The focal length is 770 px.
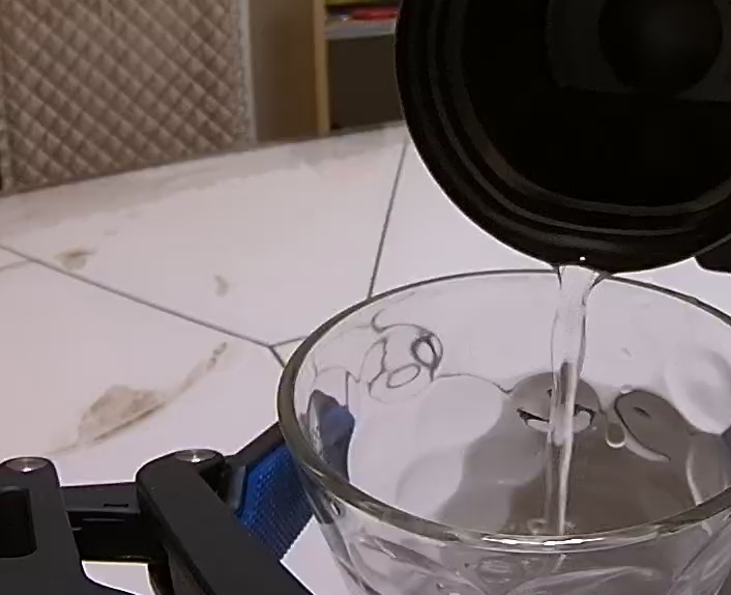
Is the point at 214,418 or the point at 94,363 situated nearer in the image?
the point at 214,418

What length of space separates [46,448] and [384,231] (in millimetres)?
238

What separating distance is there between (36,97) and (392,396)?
3.634 ft

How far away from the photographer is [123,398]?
0.294m

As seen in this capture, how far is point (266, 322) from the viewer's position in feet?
1.135

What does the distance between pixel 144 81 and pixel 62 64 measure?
135mm

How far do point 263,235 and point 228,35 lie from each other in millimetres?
840

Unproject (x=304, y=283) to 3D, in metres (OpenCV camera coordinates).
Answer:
(-0.030, -0.007, 0.383)

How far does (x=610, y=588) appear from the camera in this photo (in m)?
0.093

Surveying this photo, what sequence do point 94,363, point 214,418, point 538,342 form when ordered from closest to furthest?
point 538,342 → point 214,418 → point 94,363

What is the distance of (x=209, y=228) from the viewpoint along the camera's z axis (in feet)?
1.521

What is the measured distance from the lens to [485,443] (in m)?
0.143

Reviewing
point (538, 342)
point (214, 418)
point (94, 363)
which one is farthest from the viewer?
point (94, 363)

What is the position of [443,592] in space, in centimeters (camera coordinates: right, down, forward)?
(0.9, 3.8, 9.6)

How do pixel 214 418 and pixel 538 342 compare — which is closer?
pixel 538 342

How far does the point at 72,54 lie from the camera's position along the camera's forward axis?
1.080 metres

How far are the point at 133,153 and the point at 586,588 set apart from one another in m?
1.168

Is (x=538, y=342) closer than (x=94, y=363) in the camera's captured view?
Yes

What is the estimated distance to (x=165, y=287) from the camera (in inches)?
15.18

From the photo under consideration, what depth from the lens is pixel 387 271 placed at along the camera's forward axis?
39.1 cm

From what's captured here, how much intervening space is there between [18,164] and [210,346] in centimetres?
91.4

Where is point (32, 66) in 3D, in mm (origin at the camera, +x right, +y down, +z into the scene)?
(-513, -325, 1058)

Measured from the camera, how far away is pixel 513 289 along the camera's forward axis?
0.142m
